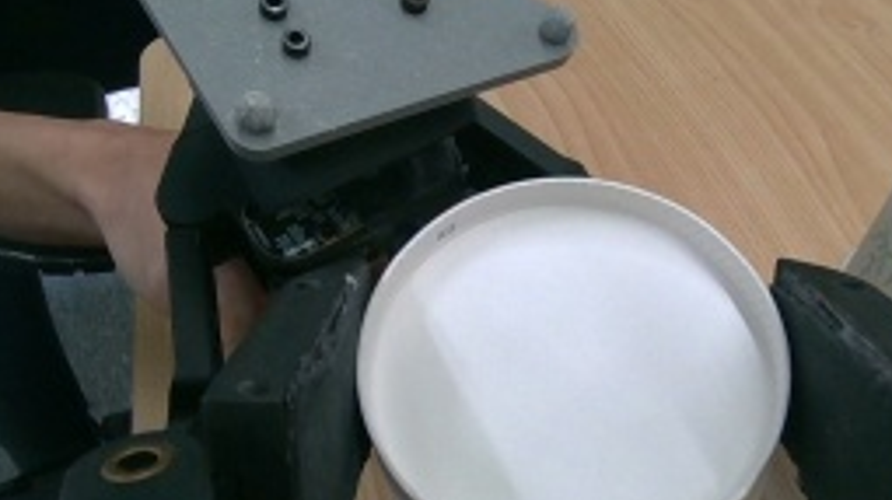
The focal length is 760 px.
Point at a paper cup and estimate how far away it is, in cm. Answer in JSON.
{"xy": [571, 344], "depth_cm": 8.9}
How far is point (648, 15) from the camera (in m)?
0.45
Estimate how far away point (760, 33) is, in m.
0.43
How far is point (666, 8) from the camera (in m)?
0.46
